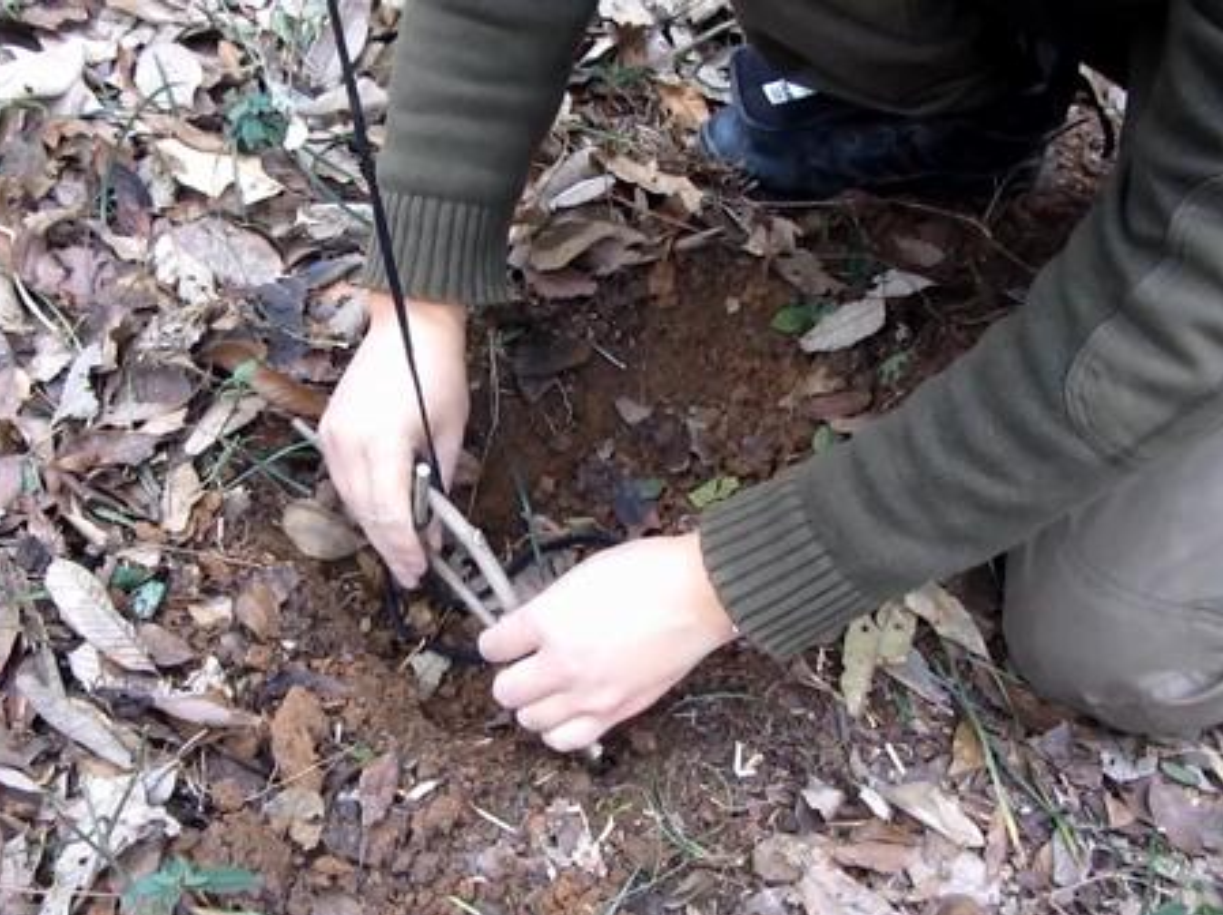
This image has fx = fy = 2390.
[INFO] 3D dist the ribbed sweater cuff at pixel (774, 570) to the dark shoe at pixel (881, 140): 0.43 meters
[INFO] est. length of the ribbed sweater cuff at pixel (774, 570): 0.09 meters
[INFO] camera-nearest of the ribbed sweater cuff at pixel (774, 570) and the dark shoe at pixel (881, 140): The ribbed sweater cuff
